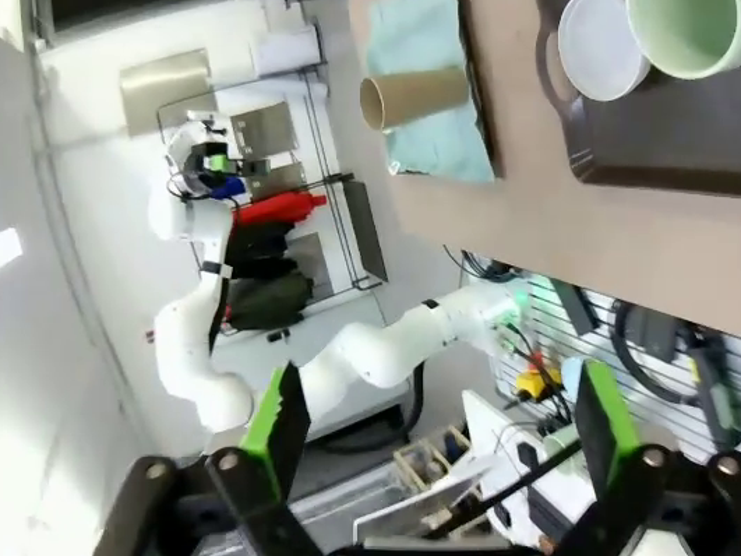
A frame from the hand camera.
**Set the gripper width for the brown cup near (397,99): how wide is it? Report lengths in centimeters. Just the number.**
7.0

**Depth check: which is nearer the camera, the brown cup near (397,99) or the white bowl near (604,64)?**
white bowl

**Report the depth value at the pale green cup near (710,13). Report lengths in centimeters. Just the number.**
31.1

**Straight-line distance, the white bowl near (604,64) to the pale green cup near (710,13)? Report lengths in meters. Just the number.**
0.179

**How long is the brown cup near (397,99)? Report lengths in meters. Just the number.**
0.169

